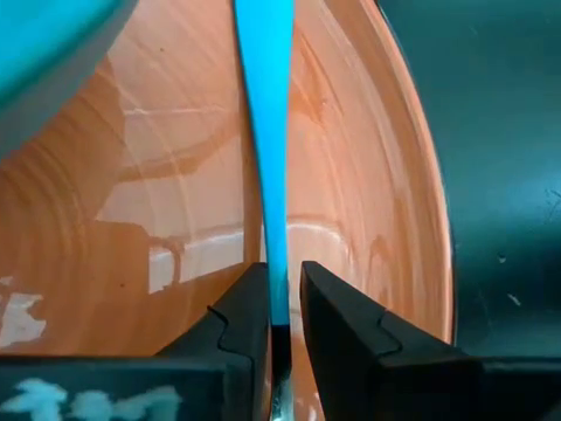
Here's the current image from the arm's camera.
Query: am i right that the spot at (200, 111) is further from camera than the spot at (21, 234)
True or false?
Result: true
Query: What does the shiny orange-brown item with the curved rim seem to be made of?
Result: It seems to be made of glazed ceramic.
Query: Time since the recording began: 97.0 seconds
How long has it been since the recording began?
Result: It has been 97.0 seconds since the recording began.
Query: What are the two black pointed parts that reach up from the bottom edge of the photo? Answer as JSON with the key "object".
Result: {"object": "gripper fingers"}
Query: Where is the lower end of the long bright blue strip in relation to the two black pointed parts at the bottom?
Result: Between them
